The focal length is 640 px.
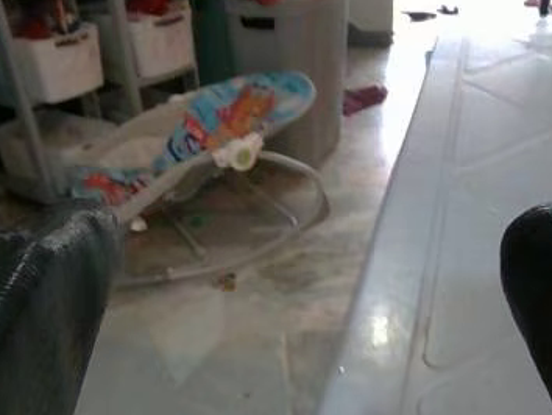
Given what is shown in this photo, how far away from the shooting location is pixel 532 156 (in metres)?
0.378

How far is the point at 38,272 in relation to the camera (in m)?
0.072

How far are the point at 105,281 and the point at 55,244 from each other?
0.020 meters

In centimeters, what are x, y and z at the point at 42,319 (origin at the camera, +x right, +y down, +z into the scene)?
(-2.7, 1.3, 7.3)

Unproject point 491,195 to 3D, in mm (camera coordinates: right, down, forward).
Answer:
(117, -6, 340)

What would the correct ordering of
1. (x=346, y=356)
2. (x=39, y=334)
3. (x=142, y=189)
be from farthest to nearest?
(x=142, y=189)
(x=346, y=356)
(x=39, y=334)

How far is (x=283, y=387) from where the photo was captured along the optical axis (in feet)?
3.683

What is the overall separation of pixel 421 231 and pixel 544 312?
22.3 centimetres

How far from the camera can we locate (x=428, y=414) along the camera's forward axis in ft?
0.707

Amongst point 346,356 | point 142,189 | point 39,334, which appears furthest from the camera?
point 142,189

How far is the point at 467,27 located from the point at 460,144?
0.272 m

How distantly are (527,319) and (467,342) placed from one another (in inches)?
6.04

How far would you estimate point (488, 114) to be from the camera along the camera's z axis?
436 mm

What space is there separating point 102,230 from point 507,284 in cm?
6.6

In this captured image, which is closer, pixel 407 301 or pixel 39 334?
pixel 39 334

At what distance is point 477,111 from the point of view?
1.450ft

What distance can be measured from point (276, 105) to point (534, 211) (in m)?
1.406

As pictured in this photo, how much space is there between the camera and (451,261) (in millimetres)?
291

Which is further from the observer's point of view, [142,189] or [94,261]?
[142,189]

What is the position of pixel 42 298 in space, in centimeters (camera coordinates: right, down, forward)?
(-2.7, 1.1, 7.3)

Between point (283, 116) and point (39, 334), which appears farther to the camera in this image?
point (283, 116)

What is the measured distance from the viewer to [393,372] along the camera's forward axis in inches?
9.18

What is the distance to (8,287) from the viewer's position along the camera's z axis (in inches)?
2.71
